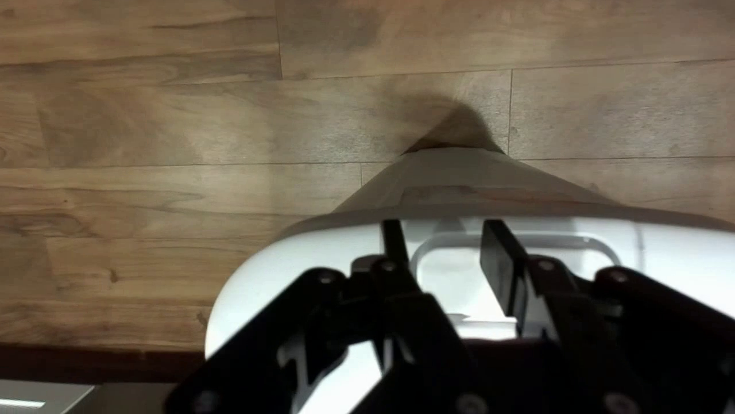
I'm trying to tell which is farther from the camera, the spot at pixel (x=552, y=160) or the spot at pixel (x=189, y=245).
The spot at pixel (x=189, y=245)
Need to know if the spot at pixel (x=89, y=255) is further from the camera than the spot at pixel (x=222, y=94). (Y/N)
Y
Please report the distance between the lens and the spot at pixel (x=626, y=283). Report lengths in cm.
Approx. 11.6 cm
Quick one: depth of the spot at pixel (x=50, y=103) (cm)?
Approx. 83.7 cm
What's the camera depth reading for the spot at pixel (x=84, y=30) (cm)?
Approx. 79.4 cm
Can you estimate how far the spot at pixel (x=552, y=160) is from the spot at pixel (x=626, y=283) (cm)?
Approx. 65.6 cm
